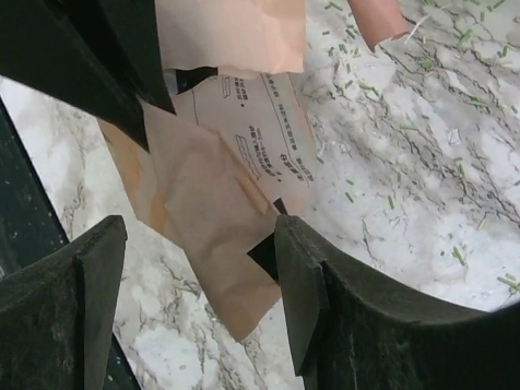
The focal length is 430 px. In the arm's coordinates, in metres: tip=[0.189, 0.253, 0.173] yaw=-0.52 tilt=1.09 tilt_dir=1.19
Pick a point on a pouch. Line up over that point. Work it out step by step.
Pouch: pixel (207, 202)
Spot straight below the gripper: (199, 222)
Error right in the image ≈ 0.005 m
Error up in the image ≈ 0.006 m
Image right, in the arm's axes = (cos(yaw), sin(yaw)) = (cos(-0.52), sin(-0.52)) = (0.868, -0.497)
Image up, in the arm's axes = (-sin(yaw), cos(yaw)) = (0.497, 0.868)
Move = error right × image right + error up × image up = 0.005 × (0.868, -0.497) + 0.006 × (0.497, 0.868) = (0.007, 0.003) m
Goal = tip + move = (0.189, 0.253) + (0.007, 0.003) = (0.196, 0.256) m
Distance to move = √(0.007² + 0.003²) = 0.008 m
Lined up already (within 0.02 m)? 0.008 < 0.02, so yes
